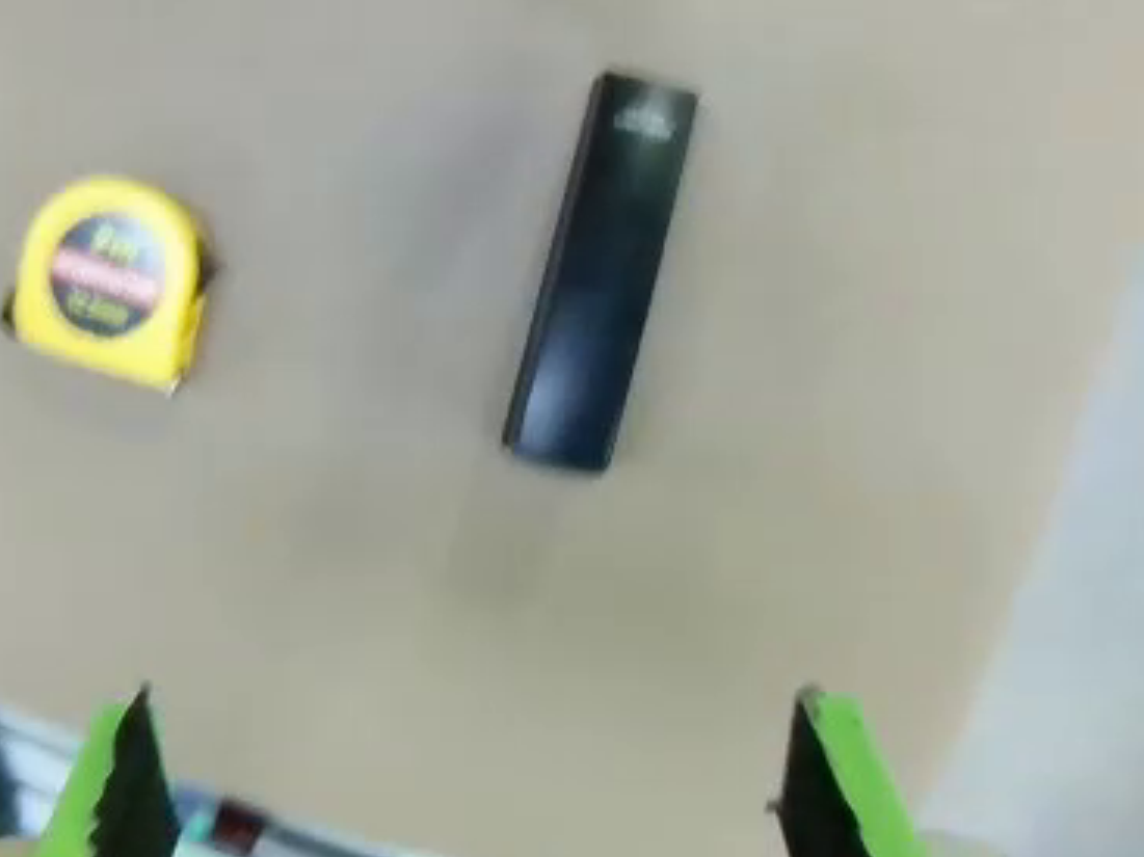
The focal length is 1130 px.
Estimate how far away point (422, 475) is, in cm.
36.2
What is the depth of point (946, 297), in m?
0.344
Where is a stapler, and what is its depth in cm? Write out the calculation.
Pixel: (596, 263)
Endpoints: (550, 470), (649, 80)
Apparent span = √((649 − 550)² + (470 − 80)²) = 402 px
Real span ≈ 11.3 cm
Distance = focal length × real span ÷ apparent span = 1130 × 11.3 ÷ 402 = 31.8 cm
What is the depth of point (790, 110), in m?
0.340
